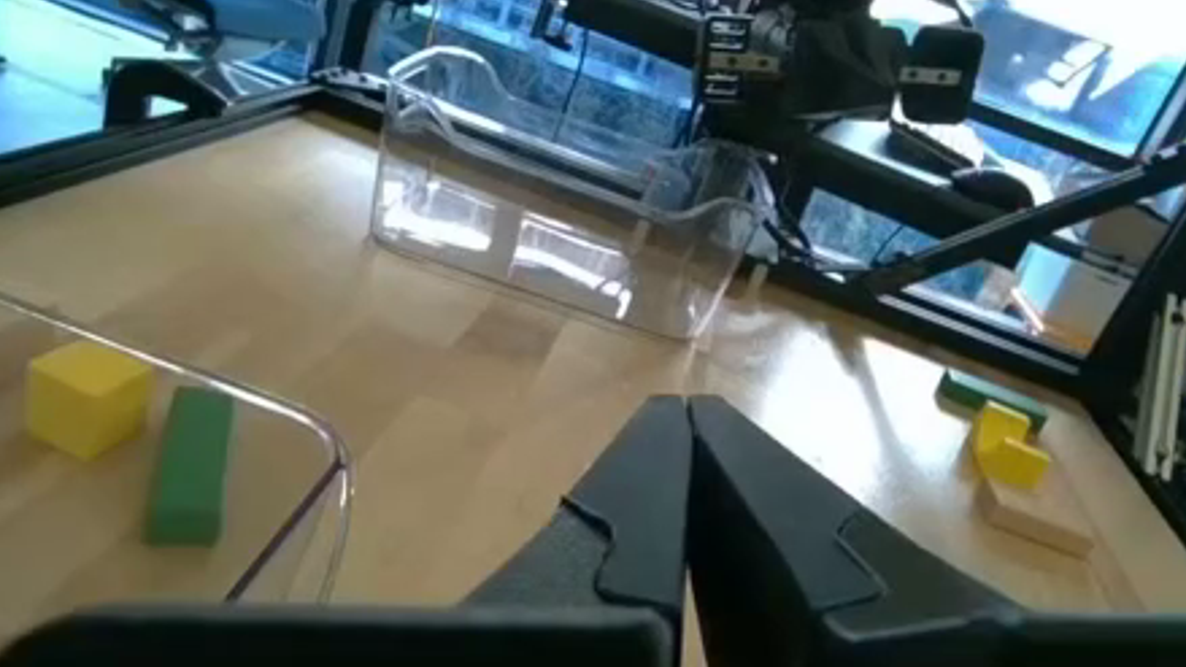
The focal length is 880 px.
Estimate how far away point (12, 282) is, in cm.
40.4
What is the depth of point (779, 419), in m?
0.54
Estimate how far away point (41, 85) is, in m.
2.91
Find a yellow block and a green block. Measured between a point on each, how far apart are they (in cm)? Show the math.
Yellow block: at (87, 390), depth: about 32.7 cm
Green block: at (182, 519), depth: about 30.6 cm
Gap across the image: about 6.3 cm
Depth gap = 32.7 - 30.6 = 2.1 cm
Straight-line distance = sqrt(gap across the image^2 + depth gap^2) = sqrt(6.3^2 + 2.1^2) = 6.6 cm
